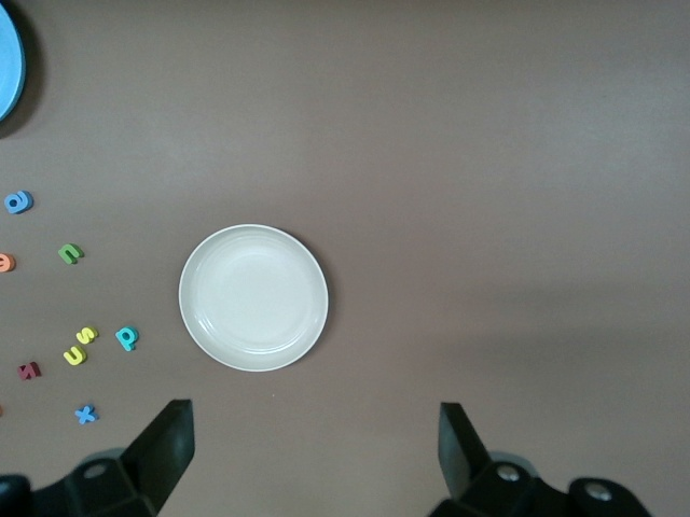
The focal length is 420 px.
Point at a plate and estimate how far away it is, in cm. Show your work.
Position in the image: (252, 284)
Edge pixels: (179, 297), (327, 297)
Size in the image = 327 - 179 = 148 px
Physical size: about 19.6 cm
Distance = focal length * physical size / size in the image = 420 * 19.6 / 148 = 55.6 cm
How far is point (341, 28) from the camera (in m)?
0.518
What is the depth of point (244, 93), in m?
0.534
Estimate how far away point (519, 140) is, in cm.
52.6
